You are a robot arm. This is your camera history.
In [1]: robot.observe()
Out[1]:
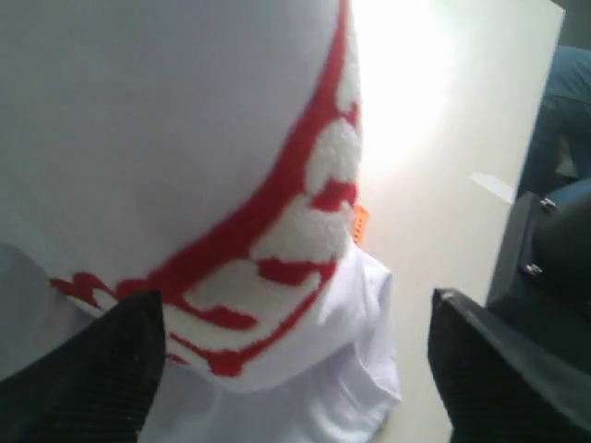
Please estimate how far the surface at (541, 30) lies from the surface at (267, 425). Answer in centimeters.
57.7 cm
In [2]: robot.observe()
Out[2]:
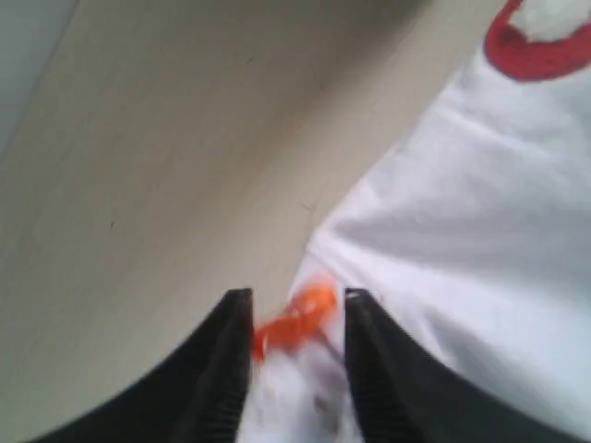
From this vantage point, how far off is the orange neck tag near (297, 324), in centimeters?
26.0 cm
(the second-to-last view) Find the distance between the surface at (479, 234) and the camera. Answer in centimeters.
37.8 cm
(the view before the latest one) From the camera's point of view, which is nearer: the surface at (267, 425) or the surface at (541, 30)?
the surface at (267, 425)
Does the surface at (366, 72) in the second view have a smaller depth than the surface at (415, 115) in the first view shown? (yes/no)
yes
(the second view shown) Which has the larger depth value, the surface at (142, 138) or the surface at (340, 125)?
the surface at (142, 138)
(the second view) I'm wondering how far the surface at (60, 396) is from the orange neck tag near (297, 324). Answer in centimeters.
24.5 cm
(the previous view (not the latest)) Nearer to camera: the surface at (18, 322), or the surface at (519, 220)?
the surface at (18, 322)
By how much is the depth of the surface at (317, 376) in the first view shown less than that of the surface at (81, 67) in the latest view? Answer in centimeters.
14.4 cm
